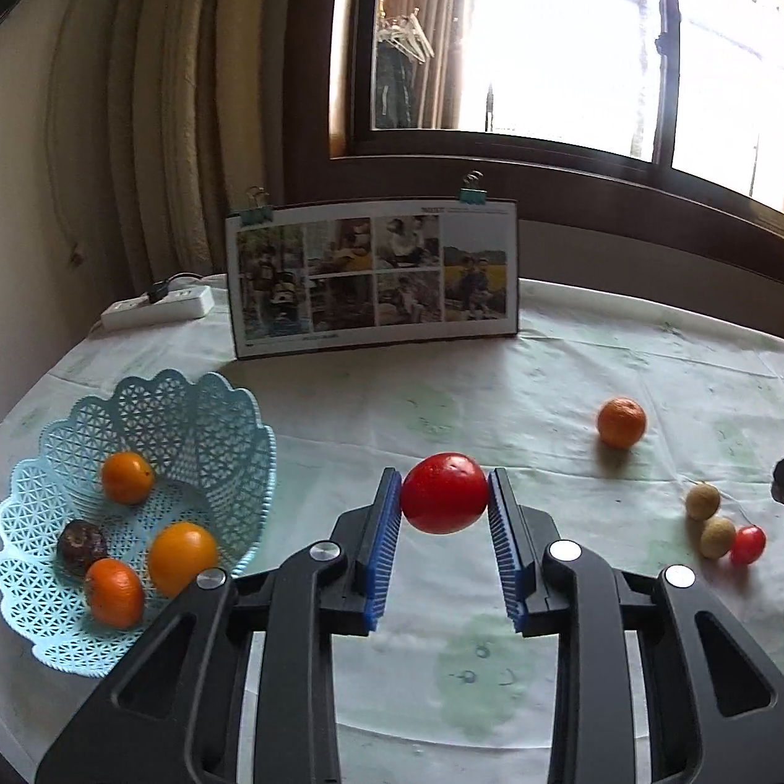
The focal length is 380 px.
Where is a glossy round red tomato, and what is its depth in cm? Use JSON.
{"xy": [444, 492], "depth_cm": 10.9}
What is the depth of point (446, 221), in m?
0.348
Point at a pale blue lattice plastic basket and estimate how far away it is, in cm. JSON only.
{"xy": [137, 512], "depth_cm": 18.5}
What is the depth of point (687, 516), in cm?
21.2
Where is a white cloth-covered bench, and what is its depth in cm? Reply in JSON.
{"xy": [570, 364], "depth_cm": 35.9}
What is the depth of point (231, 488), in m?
0.203
